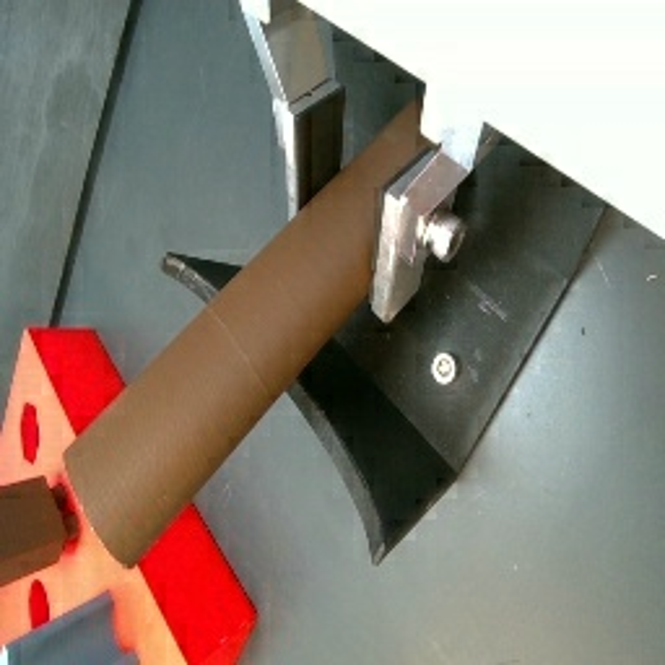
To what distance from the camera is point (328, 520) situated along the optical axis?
0.211 m

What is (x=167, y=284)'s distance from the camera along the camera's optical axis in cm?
28.5

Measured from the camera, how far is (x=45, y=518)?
244 millimetres

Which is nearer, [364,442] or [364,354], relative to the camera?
[364,442]

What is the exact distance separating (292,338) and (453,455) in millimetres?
82

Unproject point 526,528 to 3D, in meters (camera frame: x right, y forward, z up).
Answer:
(0.079, 0.159, -0.057)

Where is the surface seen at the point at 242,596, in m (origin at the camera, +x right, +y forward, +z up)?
(-0.049, 0.241, -0.116)

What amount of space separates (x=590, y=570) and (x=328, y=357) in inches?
4.57

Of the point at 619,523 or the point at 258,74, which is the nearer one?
the point at 619,523

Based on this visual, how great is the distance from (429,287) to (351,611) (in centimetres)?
12.7

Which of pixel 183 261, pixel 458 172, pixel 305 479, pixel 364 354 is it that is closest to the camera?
pixel 458 172

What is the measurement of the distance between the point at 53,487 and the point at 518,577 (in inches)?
11.26

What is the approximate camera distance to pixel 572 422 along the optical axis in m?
0.150

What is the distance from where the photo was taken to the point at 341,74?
19.4 cm

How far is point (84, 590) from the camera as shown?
25.1 cm

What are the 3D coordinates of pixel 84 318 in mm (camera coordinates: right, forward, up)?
(-209, 350, 11)

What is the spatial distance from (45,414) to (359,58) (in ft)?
0.883

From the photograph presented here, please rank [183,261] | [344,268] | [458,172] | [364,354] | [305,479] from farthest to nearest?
[305,479] > [364,354] > [183,261] > [344,268] > [458,172]

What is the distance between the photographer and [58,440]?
27.0cm

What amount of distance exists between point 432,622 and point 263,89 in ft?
0.745

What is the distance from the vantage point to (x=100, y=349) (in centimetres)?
32.8

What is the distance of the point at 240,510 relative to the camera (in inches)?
9.69

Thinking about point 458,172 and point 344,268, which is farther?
point 344,268
